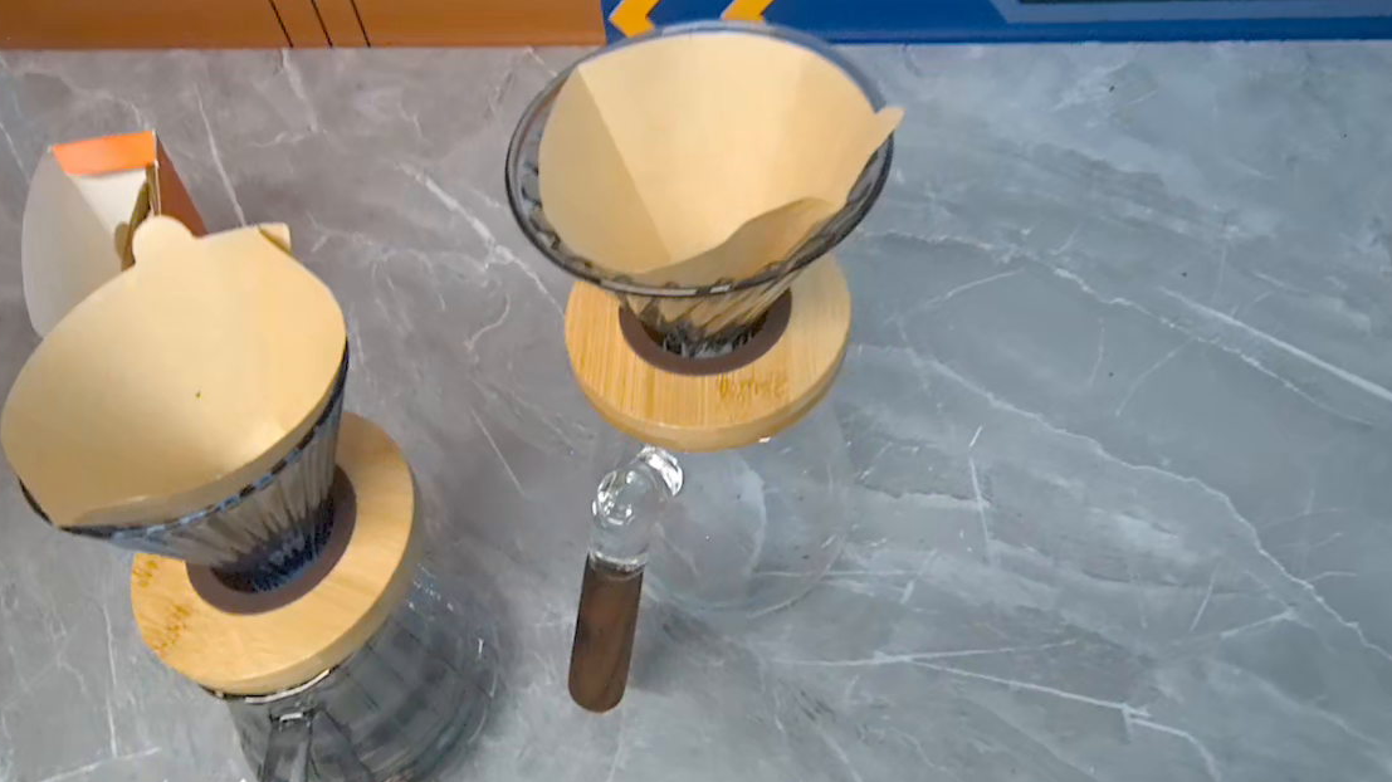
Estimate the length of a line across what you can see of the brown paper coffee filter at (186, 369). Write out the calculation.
Physical span ~ 9.4 cm
Opposite edges: (56, 522), (286, 255)
Span in pixels = sqrt((286 - 56)**2 + (522 - 255)**2) = 352 px
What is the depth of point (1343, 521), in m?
0.345
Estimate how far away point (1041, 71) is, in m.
0.524
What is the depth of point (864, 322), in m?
0.439
